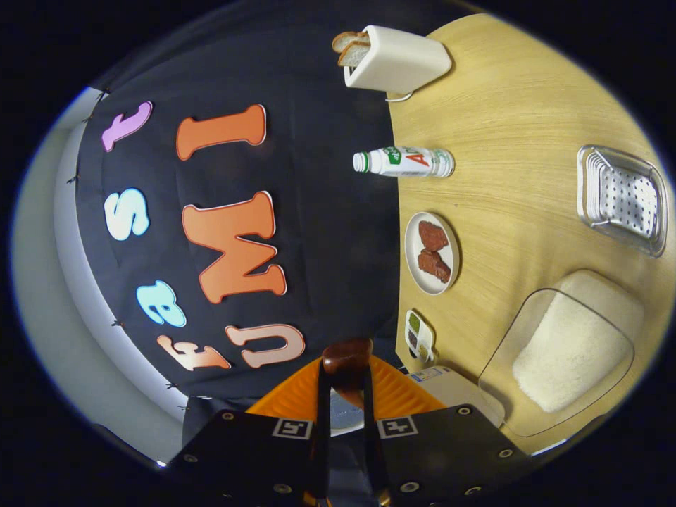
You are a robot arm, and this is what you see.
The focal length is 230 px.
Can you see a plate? Yes
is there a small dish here Yes
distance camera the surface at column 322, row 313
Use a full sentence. The z-distance from the camera to the surface at column 322, row 313 is 0.859 m.
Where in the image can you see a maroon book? The camera can't see the maroon book from here.
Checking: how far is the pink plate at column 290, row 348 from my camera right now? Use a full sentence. I don't see a pink plate.
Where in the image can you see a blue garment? There isn't a blue garment in this view.
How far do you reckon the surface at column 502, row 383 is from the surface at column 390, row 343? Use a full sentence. The surface at column 502, row 383 and the surface at column 390, row 343 are 0.781 m apart.
